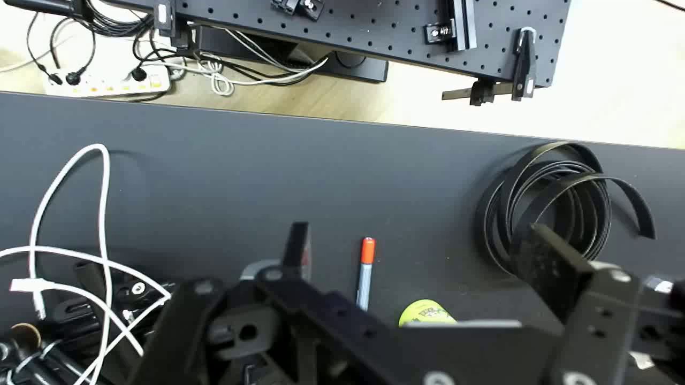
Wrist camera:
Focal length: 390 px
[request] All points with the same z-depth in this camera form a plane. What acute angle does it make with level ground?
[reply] 18 degrees
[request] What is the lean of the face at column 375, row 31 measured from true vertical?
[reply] 85 degrees
